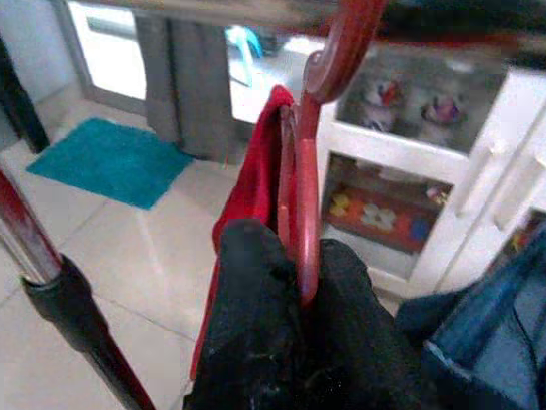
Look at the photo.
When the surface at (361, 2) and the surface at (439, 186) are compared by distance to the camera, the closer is the surface at (361, 2).
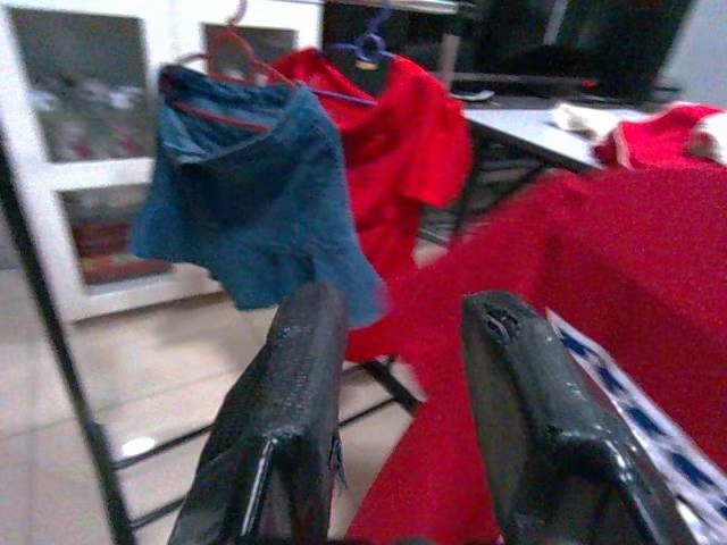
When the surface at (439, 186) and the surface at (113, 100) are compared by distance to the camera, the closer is the surface at (439, 186).
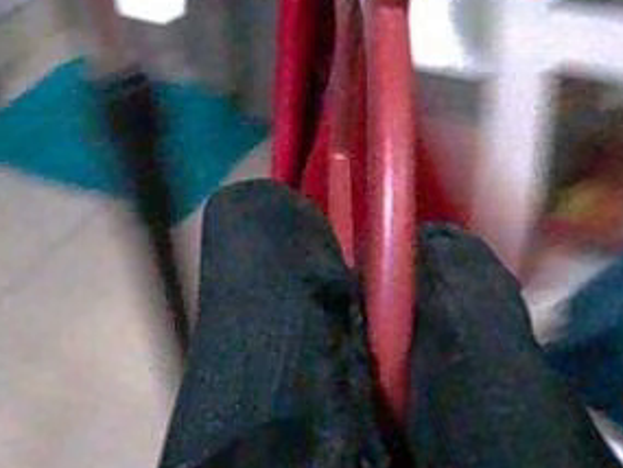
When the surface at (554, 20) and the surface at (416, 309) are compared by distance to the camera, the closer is the surface at (416, 309).
